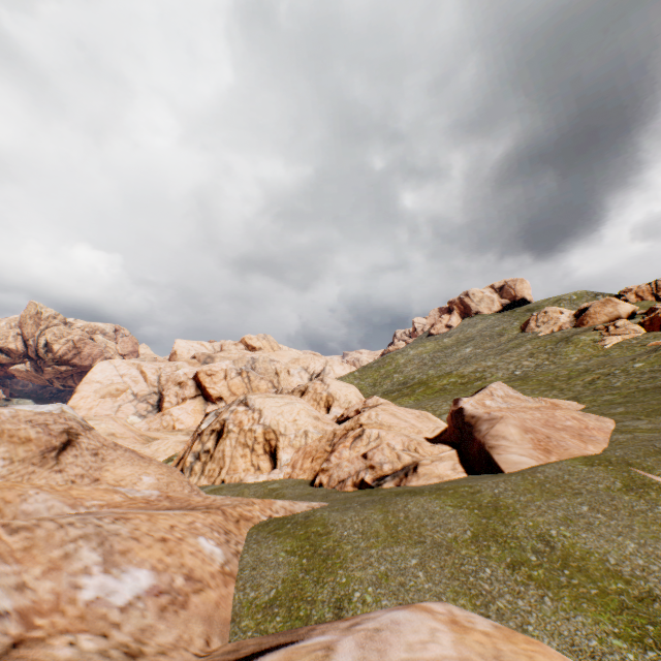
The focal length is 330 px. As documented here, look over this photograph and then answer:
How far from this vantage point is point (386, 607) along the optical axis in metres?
3.98

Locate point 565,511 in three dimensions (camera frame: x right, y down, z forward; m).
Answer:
(3.86, 2.98, 5.43)

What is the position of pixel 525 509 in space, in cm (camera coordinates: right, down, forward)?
(334, 307, 567)

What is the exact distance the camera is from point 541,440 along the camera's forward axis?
9.91 metres

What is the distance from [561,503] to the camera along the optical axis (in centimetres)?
569

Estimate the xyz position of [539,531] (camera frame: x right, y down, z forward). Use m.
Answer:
(3.17, 3.04, 5.00)

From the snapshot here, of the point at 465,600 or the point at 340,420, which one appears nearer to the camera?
the point at 465,600

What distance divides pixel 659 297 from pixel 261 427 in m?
92.7

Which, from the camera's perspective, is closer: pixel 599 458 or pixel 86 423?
pixel 599 458

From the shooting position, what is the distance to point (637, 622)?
3365mm

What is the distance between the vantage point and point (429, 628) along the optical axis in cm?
328

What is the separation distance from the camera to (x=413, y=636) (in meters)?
3.13

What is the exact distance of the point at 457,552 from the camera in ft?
15.8

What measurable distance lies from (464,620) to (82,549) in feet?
15.2

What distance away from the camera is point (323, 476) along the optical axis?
14891 mm

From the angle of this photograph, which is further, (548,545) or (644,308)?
(644,308)

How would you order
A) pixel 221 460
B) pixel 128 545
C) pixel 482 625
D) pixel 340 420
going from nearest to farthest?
pixel 482 625, pixel 128 545, pixel 221 460, pixel 340 420

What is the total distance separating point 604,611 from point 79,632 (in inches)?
210

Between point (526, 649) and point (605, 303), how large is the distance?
78791mm

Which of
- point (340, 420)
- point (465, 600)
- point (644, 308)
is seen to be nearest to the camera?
point (465, 600)

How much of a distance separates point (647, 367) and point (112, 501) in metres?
35.9

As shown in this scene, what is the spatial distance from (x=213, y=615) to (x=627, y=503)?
21.0 ft

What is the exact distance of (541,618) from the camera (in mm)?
3580
